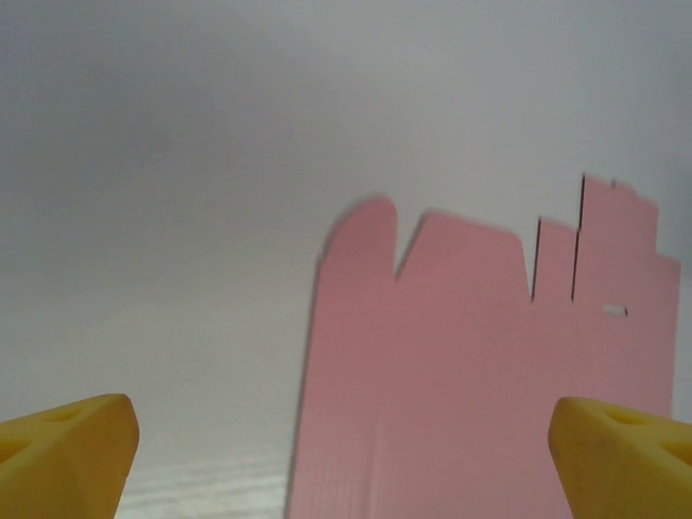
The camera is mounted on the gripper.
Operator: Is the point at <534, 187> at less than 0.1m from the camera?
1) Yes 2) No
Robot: 2)
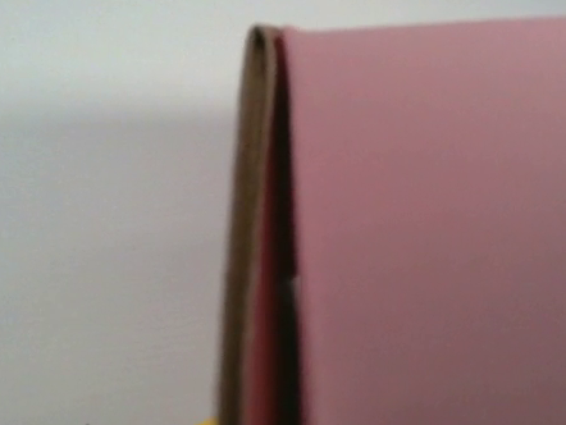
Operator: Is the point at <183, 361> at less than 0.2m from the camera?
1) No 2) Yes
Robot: 1)
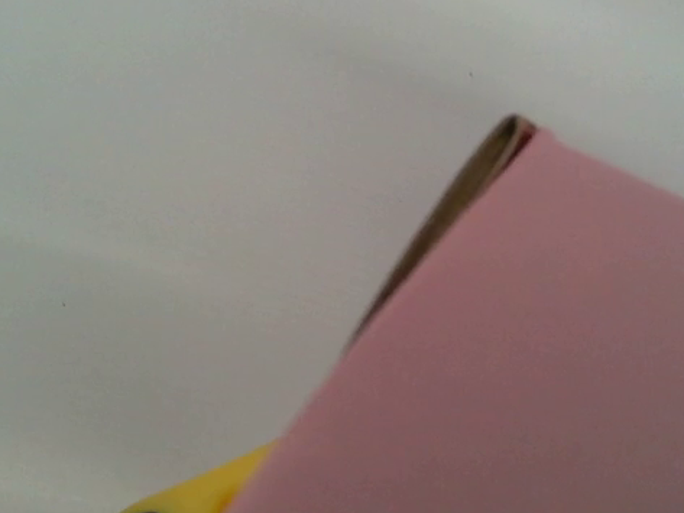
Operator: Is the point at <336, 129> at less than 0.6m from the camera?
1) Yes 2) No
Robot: 1)
